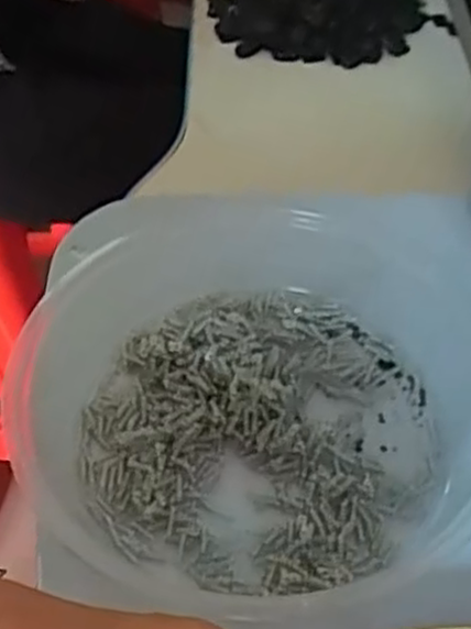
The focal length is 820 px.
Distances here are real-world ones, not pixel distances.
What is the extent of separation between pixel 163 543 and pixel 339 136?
40.0 centimetres

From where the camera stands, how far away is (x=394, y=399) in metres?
0.35

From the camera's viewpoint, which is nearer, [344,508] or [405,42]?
[344,508]

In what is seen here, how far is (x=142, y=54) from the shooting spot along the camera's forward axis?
0.85m

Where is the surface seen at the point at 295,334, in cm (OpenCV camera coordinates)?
(2.7, 1.0, 36.8)

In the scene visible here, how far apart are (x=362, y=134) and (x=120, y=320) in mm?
267

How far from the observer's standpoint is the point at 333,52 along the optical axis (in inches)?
26.53

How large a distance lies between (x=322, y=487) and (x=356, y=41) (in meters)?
0.48

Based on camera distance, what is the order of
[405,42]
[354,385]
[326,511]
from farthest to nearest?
[405,42], [354,385], [326,511]

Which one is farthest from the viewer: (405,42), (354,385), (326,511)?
(405,42)

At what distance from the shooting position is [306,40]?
2.227 ft

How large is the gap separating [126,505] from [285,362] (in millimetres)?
92

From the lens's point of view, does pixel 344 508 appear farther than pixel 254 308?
No

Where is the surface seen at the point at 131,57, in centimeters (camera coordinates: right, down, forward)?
(-10.3, -25.3, 85.6)

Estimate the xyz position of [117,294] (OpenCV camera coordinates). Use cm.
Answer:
(-6.3, -1.0, 44.3)

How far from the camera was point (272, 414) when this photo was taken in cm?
33.3

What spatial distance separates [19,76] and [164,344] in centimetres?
53.8

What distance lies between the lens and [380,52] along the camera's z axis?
67.4cm

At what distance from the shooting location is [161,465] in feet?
1.06

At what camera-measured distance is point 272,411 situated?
33.3 centimetres

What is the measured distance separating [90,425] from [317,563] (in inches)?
4.48

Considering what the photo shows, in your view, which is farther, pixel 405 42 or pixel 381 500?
pixel 405 42

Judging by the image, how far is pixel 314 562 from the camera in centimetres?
29.3
